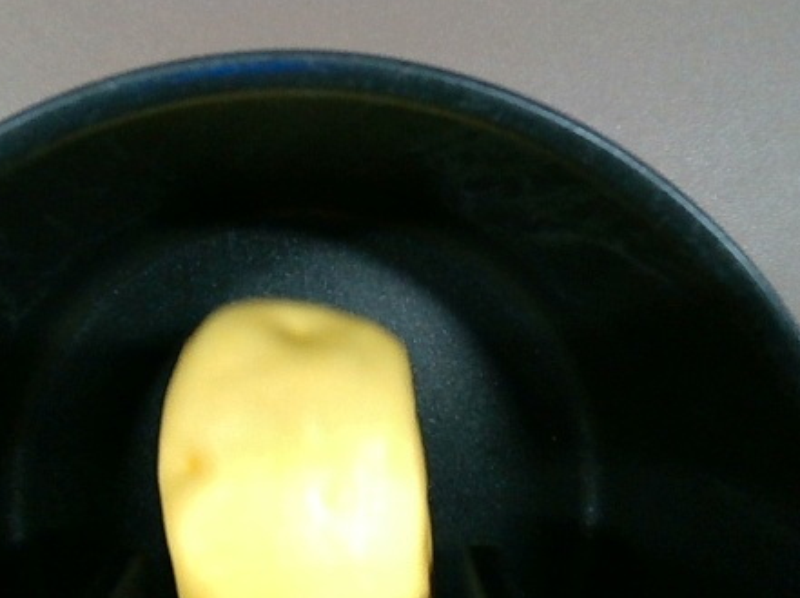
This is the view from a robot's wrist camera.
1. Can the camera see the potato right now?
yep
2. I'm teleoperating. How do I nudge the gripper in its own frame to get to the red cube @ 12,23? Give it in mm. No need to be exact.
no red cube in this image
